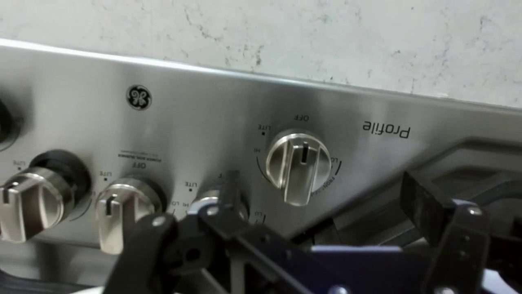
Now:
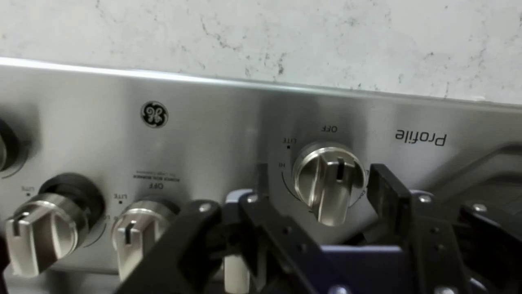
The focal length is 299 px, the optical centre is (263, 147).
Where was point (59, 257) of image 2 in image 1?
[46, 227]
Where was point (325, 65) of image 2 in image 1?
[299, 58]
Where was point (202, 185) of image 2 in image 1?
[182, 166]
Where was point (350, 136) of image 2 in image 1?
[321, 125]
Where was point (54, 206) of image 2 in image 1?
[43, 178]
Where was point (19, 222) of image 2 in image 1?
[9, 190]
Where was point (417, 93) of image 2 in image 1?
[385, 88]
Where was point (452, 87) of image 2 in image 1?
[417, 84]
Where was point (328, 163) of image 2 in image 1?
[294, 147]
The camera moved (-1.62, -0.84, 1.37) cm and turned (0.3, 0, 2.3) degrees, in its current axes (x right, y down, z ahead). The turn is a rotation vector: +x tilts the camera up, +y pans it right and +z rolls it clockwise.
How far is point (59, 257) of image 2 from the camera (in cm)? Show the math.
Match in image 1: (46, 227)
Lens distortion: small
Without the rotation = (46, 227) rotated by (-0.3, 0, -2.3) degrees = (49, 237)
Disparity in y = 237 − 257 = -20 px
Pixels from centre = 237 − 147 = 90 px
Depth = (focal length × move down − pixels from centre × move ahead) ÷ disparity = (299 × (-0.84) − 90 × 1.37) ÷ (-20) = (-251.16 − 123.3) ÷ (-20) = -374.46 ÷ (-20) = 18.7 cm
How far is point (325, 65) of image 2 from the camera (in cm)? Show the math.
Match in image 1: (299, 58)
Lens distortion: small
Without the rotation = (299, 58) rotated by (-0.3, 0, -2.3) degrees = (295, 58)
Disparity in x = 295 − 325 = -30 px
Pixels from centre = 295 − 263 = 32 px
Depth = (focal length × move right − pixels from centre × move ahead) ÷ disparity = (299 × (-1.62) − 32 × 1.37) ÷ (-30) = (-484.38 − 43.84) ÷ (-30) = -528.22 ÷ (-30) = 17.6 cm
